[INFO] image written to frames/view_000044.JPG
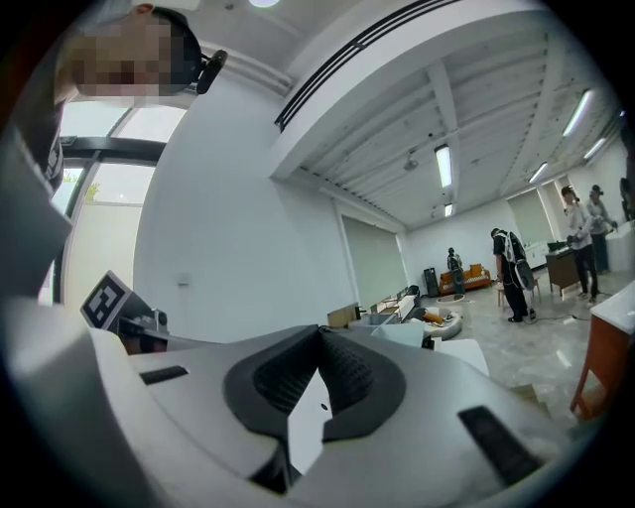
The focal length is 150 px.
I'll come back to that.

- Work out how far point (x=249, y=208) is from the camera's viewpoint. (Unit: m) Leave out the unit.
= 1.39
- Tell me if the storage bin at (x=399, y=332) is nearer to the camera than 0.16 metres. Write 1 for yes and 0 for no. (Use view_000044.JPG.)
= 0
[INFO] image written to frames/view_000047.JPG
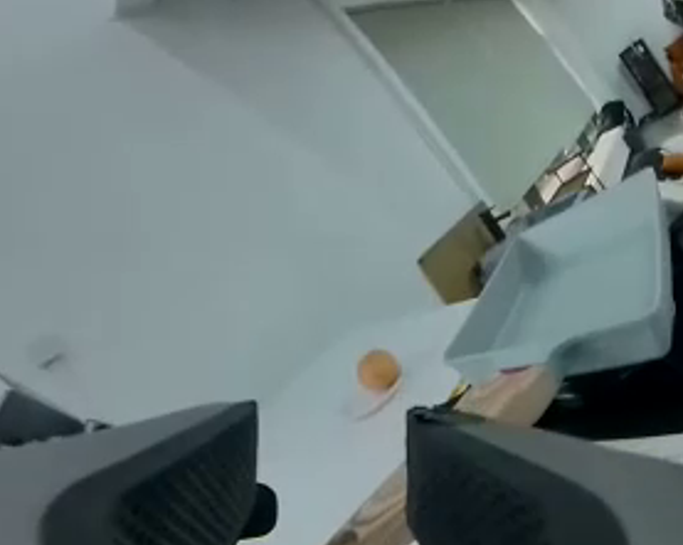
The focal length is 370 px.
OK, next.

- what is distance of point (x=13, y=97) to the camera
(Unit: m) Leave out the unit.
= 1.01
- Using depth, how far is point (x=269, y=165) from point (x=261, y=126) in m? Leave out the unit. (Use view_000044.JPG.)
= 0.86
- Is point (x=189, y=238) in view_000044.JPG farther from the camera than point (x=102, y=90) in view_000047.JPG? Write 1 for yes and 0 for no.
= 0
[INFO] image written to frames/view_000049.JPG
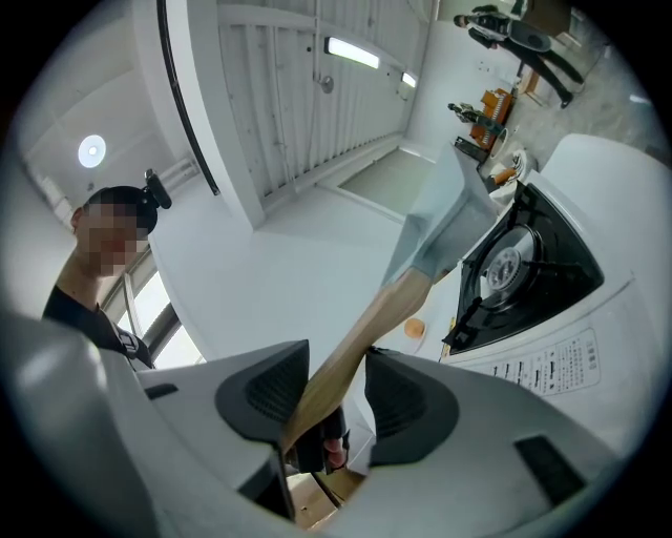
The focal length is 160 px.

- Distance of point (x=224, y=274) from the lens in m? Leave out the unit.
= 1.36
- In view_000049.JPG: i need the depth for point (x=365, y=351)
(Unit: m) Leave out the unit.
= 0.09
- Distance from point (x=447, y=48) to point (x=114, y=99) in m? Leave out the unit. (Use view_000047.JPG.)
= 2.79
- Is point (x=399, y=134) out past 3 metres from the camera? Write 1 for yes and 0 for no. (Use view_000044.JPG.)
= 0
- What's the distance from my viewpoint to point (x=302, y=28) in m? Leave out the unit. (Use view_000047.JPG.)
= 1.75
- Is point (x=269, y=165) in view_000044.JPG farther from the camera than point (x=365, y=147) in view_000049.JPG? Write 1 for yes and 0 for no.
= 0
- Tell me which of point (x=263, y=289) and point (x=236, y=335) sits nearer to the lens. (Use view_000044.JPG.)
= point (x=236, y=335)
